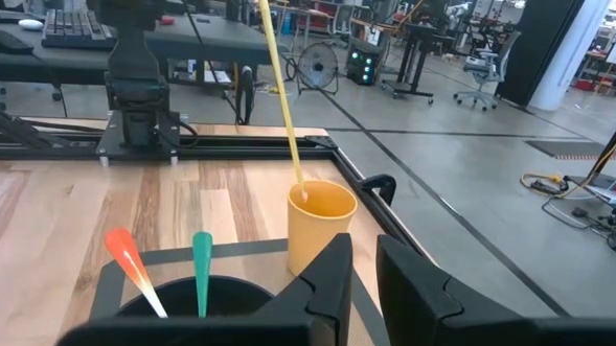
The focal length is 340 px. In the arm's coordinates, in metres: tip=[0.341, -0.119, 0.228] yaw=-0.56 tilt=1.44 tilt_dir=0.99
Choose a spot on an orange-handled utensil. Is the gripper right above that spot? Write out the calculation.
Orange-handled utensil: at (120, 245)
Going straight down, the gripper lands: below the picture
Gap right in the picture: about -0.162 m
Gap up in the picture: about 0.133 m
Picture right, in the arm's axes = (cos(yaw), sin(yaw)) = (cos(-0.56), sin(-0.56)) = (0.847, -0.531)
Picture up, in the arm's axes = (-sin(yaw), cos(yaw)) = (0.531, 0.847)
Move = gap right * picture right + gap up * picture up = -0.162 * (0.847, -0.531) + 0.133 * (0.531, 0.847) = (-0.067, 0.199) m
New position = tip + move = (0.341, -0.119) + (-0.067, 0.199) = (0.274, 0.080) m
Length of the move = sqrt((-0.067)^2 + 0.199^2) = 0.210 m
Lined up (within 0.02 m)? 0.210 >= 0.02, so no
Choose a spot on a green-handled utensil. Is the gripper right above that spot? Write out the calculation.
Green-handled utensil: at (202, 239)
Going straight down, the gripper lands: below the picture
Gap right in the picture: about -0.105 m
Gap up in the picture: about 0.157 m
Picture right, in the arm's axes = (cos(yaw), sin(yaw)) = (cos(-0.56), sin(-0.56)) = (0.847, -0.531)
Picture up, in the arm's axes = (-sin(yaw), cos(yaw)) = (0.531, 0.847)
Move = gap right * picture right + gap up * picture up = -0.105 * (0.847, -0.531) + 0.157 * (0.531, 0.847) = (-0.006, 0.189) m
New position = tip + move = (0.341, -0.119) + (-0.006, 0.189) = (0.335, 0.070) m
Length of the move = sqrt((-0.006)^2 + 0.189^2) = 0.189 m
Lined up (within 0.02 m)? 0.189 >= 0.02, so no
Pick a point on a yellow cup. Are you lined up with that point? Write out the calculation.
Yellow cup: at (329, 199)
Going straight down, the gripper lands: below the picture
Gap right in the picture: about 0.011 m
Gap up in the picture: about 0.277 m
Picture right, in the arm's axes = (cos(yaw), sin(yaw)) = (cos(-0.56), sin(-0.56)) = (0.847, -0.531)
Picture up, in the arm's axes = (-sin(yaw), cos(yaw)) = (0.531, 0.847)
Move = gap right * picture right + gap up * picture up = 0.011 * (0.847, -0.531) + 0.277 * (0.531, 0.847) = (0.156, 0.229) m
New position = tip + move = (0.341, -0.119) + (0.156, 0.229) = (0.497, 0.110) m
Length of the move = sqrt(0.156^2 + 0.229^2) = 0.277 m
Lined up (within 0.02 m)? 0.277 >= 0.02, so no
